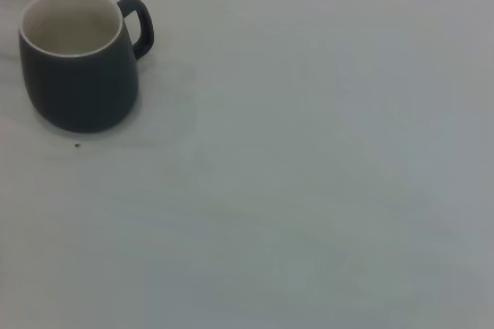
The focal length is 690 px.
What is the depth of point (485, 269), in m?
0.547
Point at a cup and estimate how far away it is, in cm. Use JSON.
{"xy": [79, 56], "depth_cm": 53.0}
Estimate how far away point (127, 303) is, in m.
0.517
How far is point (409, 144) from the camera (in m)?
0.610
